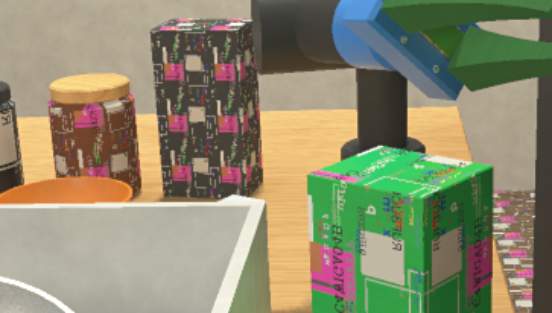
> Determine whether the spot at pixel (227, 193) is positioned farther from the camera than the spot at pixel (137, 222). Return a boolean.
true
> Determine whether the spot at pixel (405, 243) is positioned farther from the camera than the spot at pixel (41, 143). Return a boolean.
false
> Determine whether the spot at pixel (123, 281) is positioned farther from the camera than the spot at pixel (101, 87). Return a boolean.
false
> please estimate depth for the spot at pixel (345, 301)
around 0.609 m
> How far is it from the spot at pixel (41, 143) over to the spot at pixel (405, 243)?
around 0.901 m
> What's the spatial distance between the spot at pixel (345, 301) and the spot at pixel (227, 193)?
around 0.546 m
